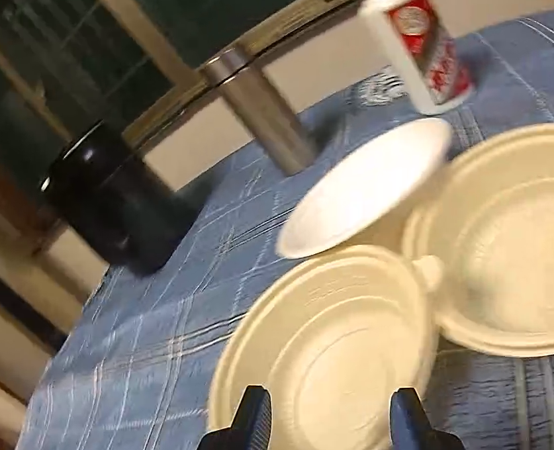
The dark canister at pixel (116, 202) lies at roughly 22.5 inches from the camera.
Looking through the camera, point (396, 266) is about 8.1 inches away.
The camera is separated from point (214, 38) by 56.8 inches.
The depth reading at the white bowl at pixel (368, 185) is 13.0 inches.
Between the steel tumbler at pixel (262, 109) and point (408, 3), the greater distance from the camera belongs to the steel tumbler at pixel (262, 109).
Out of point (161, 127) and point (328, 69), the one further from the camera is point (161, 127).
